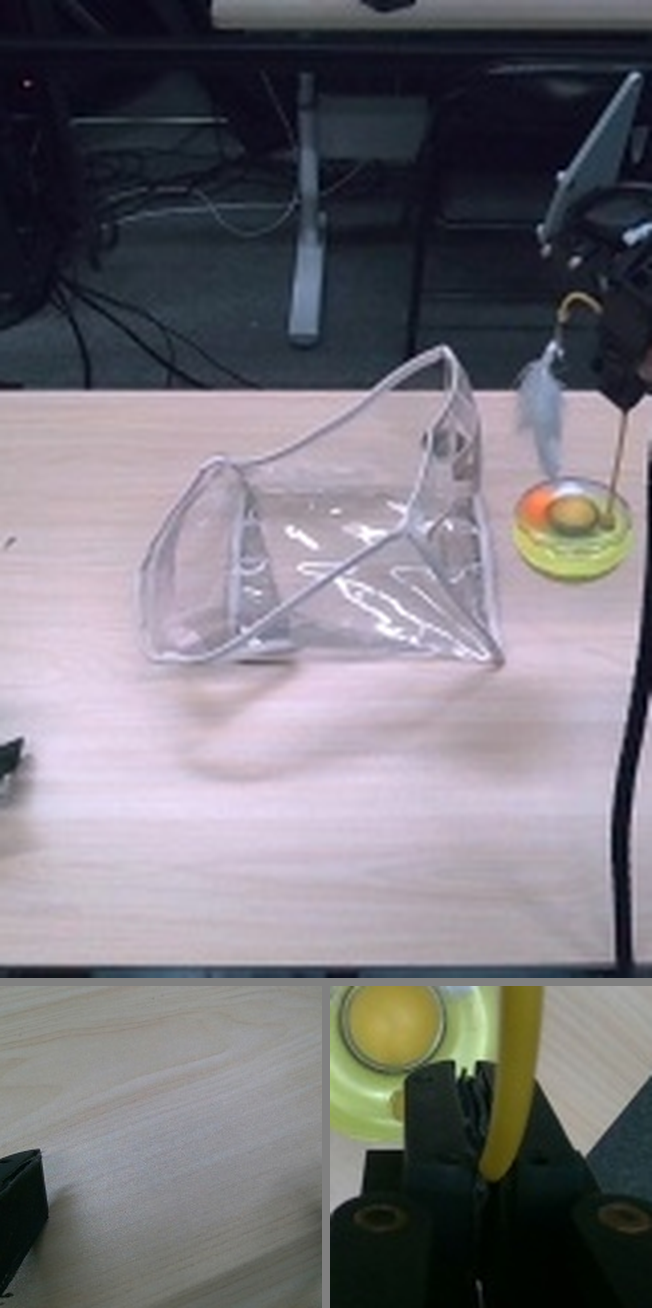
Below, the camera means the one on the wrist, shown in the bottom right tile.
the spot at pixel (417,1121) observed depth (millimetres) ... 94
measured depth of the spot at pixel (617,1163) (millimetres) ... 1192
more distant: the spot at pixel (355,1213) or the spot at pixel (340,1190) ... spot at pixel (340,1190)
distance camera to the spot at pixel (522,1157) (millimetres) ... 84
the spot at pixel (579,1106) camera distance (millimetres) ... 453
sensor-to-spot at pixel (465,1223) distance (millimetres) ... 83
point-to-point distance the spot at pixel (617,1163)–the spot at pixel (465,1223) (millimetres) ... 1132
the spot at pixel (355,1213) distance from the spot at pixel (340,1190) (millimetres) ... 361
